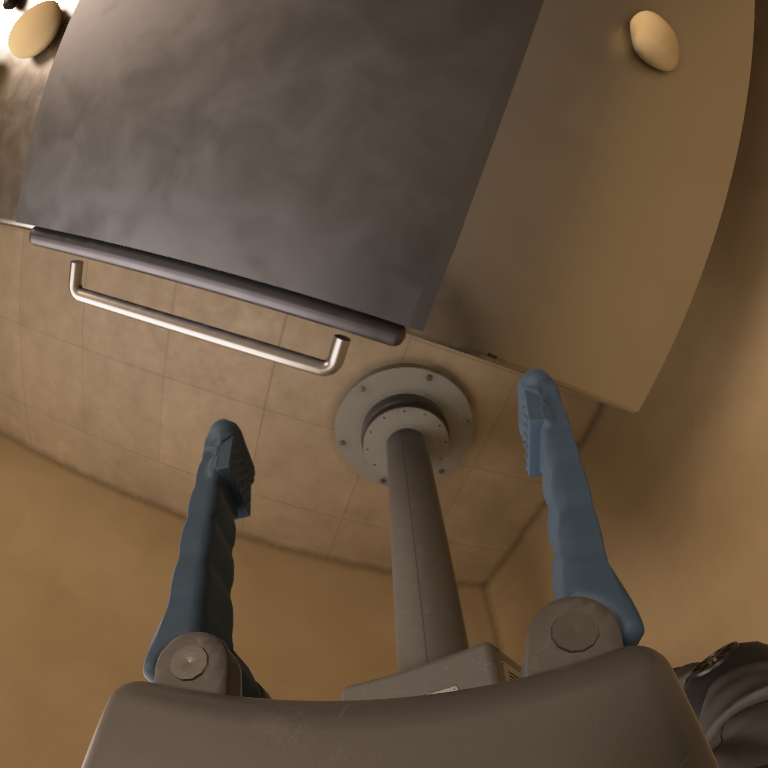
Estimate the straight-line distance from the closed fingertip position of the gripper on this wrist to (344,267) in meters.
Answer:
0.158

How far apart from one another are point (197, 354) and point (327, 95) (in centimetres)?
136.7

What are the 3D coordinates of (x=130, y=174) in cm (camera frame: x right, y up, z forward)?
(-20.9, 17.3, 24.8)

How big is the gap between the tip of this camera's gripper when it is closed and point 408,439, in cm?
116.9

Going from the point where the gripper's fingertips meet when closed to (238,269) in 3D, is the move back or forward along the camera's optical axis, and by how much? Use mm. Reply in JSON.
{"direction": "forward", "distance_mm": 110}

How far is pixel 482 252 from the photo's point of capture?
0.552 metres

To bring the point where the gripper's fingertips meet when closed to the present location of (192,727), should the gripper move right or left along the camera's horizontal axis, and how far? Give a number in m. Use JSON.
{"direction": "left", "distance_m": 0.028}

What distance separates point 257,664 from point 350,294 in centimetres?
154.0

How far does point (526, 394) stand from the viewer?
5.95 inches

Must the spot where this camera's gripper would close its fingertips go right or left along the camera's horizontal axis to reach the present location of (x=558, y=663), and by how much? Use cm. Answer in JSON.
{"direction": "right", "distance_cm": 3.2}

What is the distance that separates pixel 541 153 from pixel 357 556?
186.0cm

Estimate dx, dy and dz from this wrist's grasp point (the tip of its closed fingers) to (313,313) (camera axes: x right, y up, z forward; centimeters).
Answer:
(-5.5, 7.6, 13.7)

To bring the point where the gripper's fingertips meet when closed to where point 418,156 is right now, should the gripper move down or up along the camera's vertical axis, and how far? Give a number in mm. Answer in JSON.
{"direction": "up", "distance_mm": 185}

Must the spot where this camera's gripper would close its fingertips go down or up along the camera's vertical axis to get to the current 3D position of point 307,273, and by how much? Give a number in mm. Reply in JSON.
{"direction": "up", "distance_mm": 103}

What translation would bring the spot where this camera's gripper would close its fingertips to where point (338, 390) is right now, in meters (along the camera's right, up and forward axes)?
(-0.170, -0.006, 1.314)

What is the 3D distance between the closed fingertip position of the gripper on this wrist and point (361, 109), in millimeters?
229

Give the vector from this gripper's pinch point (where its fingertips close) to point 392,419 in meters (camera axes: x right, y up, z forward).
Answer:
(0.032, -0.106, 1.209)

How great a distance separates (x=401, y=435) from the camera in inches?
53.55

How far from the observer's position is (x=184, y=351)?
1.409 meters

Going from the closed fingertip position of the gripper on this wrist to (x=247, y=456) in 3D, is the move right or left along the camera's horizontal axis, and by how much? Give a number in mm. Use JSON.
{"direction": "left", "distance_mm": 61}
